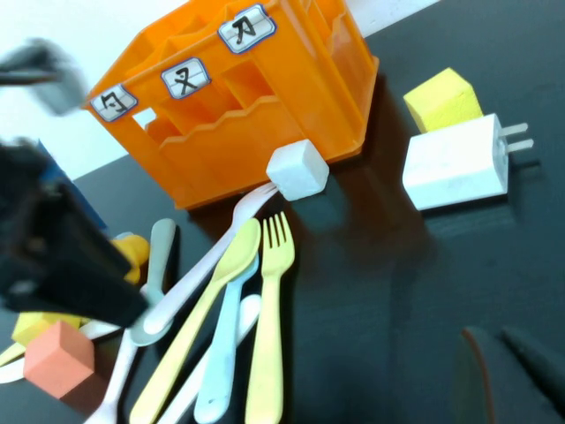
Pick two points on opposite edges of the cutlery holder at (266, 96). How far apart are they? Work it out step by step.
Physical span ≈ 23.4 cm
Opposite edges: (110, 131), (366, 47)
Span in pixels = √((366 - 110)² + (131 - 47)²) = 269 px
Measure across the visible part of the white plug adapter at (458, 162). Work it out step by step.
Physical span ≈ 7.9 cm
Opposite edges: (402, 174), (529, 148)
Span in pixels = √((529 - 402)² + (174 - 148)²) = 130 px
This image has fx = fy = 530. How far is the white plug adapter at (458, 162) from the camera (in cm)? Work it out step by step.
Distance from the camera = focal length · physical span / span in pixels = 530 · 7.9 / 130 = 32.2 cm
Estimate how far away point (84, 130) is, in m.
0.690
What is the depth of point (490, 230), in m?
0.305
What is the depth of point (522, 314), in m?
0.260
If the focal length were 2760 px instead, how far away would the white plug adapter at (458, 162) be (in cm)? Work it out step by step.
Distance from the camera = focal length · physical span / span in pixels = 2760 · 7.9 / 130 = 167.7 cm
